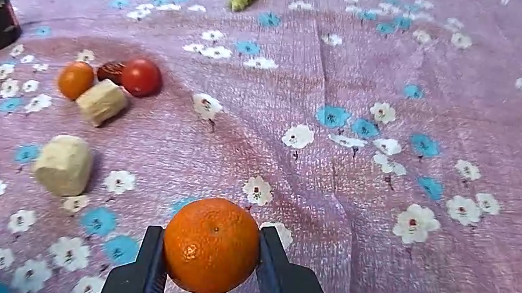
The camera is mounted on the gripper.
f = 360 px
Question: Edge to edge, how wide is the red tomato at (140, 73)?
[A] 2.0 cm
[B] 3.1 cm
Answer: [B] 3.1 cm

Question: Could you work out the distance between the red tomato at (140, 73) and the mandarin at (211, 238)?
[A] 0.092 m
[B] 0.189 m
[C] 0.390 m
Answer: [B] 0.189 m

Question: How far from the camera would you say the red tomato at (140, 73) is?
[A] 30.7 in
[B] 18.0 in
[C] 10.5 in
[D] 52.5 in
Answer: [C] 10.5 in

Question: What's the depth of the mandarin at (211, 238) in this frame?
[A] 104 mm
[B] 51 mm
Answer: [A] 104 mm

